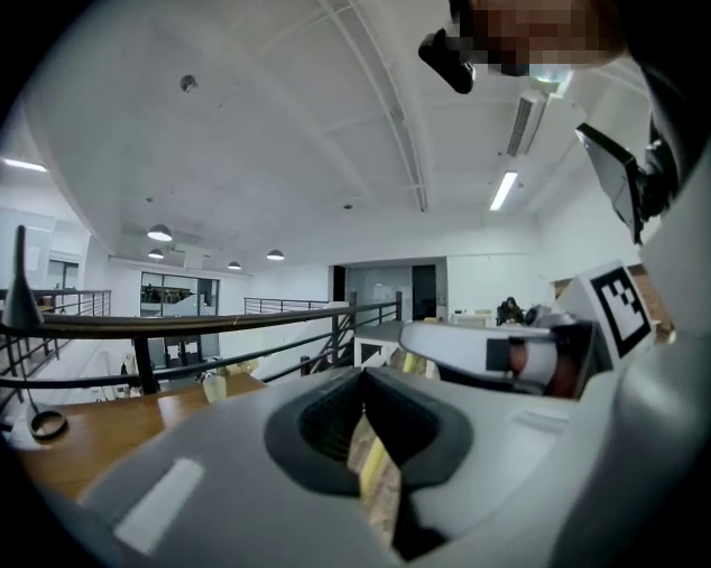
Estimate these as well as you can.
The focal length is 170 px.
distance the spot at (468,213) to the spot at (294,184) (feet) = 13.5
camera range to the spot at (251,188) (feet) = 10.2
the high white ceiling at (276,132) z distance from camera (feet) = 6.1
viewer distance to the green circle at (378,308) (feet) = not in view
